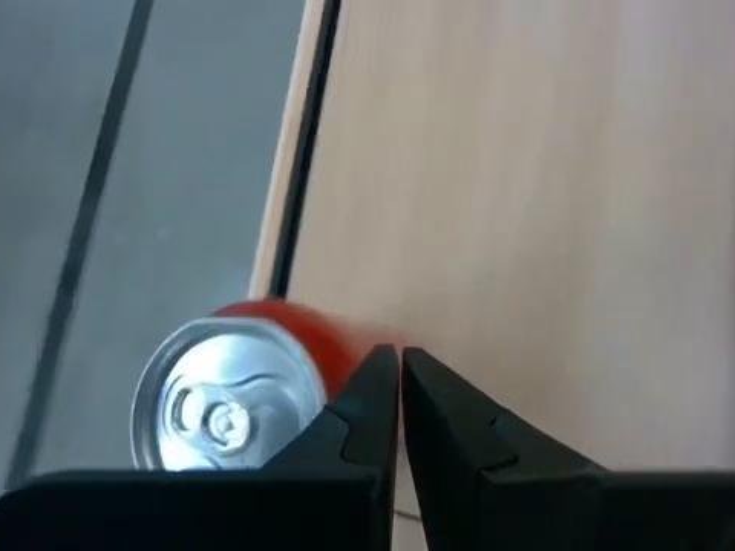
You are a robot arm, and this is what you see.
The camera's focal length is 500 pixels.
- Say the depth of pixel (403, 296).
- 23.7 centimetres
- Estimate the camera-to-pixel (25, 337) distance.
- 141.6 centimetres
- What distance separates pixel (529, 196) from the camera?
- 23.2 centimetres
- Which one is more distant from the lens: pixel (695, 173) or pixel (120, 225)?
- pixel (120, 225)
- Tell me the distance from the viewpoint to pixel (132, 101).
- 144.9 centimetres
